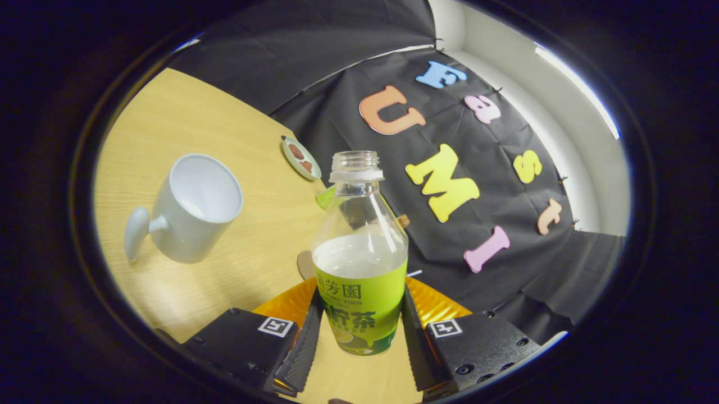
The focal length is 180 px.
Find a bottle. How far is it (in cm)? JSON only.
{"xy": [360, 244], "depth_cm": 9.3}
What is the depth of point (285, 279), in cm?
25.6
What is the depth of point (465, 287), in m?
0.711
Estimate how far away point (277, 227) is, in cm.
33.2
